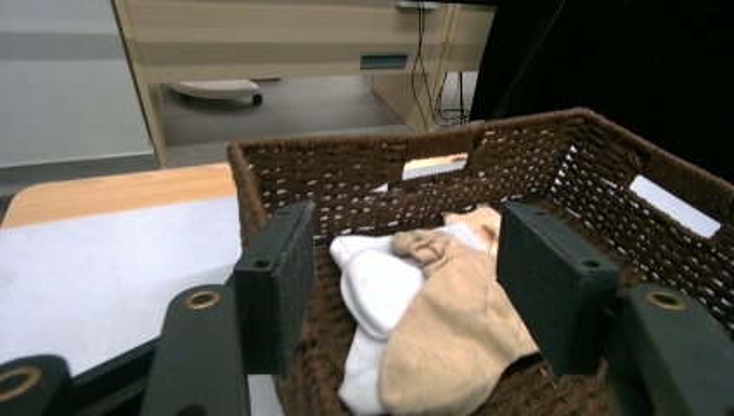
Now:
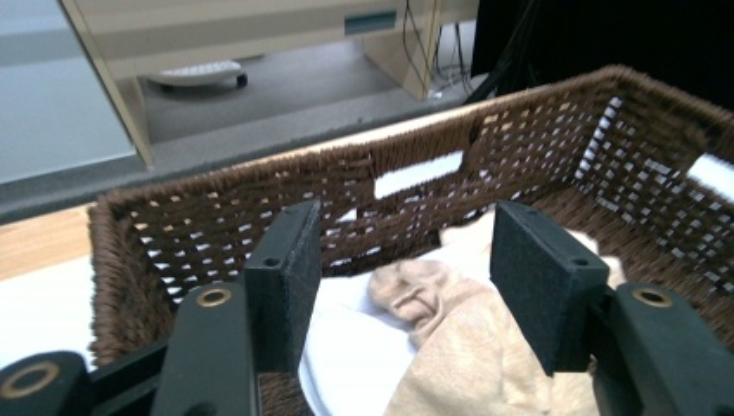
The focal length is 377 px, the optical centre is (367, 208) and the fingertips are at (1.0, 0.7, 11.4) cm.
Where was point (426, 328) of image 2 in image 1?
[435, 265]
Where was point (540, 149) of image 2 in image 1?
[525, 163]
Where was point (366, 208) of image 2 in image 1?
[395, 184]
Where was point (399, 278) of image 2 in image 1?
[414, 237]
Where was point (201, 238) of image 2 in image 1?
[283, 184]
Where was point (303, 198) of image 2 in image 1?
[354, 168]
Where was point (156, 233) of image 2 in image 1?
[257, 173]
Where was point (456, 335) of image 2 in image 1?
[456, 272]
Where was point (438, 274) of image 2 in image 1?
[444, 237]
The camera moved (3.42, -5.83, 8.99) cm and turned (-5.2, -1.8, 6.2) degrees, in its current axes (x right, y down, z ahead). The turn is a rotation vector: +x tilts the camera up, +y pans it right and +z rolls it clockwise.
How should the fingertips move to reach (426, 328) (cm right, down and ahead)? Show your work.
Same point in image 1: (435, 265)
Lens distortion: small
With the camera's turn undone = (435, 265) rotated by (5.2, 1.8, -6.2) degrees = (451, 222)
Disparity in y = 222 − 328 = -106 px
Pixels from centre = 222 − 208 = 14 px
Depth = (focal length × move down − pixels from centre × move ahead) / disparity = (377 × (-5.83) − 14 × 8.99) / (-106) = (-2197.91 − 125.86) / (-106) = -2323.77 / (-106) = 21.9 cm
Right of the camera = (x − centre x) × depth / focal length = (426 − 367) × 21.9 / 377 = 3.4 cm
Down from the camera = (y − centre y) × depth / focal length = (328 − 208) × 21.9 / 377 = 7.0 cm
From the fingertips = (right, down, depth) − fingertips = (3.4, 7.0, 21.9) − (1.0, 0.7, 11.4) = (2.4, 6.3, 10.5) cm
If I closed now, would that point be between the fingertips? no
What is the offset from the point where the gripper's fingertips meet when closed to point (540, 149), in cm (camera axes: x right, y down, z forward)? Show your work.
Same point in image 1: (525, 163)
Lens distortion: small
With the camera's turn undone = (525, 163) rotated by (5.2, 1.8, -6.2) degrees = (534, 109)
Disparity in y = 109 − 149 = -40 px
Pixels from centre = 109 − 208 = -99 px
Depth = (focal length × move down − pixels from centre × move ahead) / disparity = (377 × (-5.83) − (-99) × 8.99) / (-40) = (-2197.91 − (-890.01)) / (-40) = -1307.9 / (-40) = 32.7 cm
Right of the camera ≈ 15.2 cm
Down from the camera ≈ -5.1 cm
From the fingertips = (right, down, depth) − fingertips = (15.2, -5.1, 32.7) − (1.0, 0.7, 11.4) = (14.2, -5.8, 21.3) cm
If I closed now, would that point be between the fingertips? no
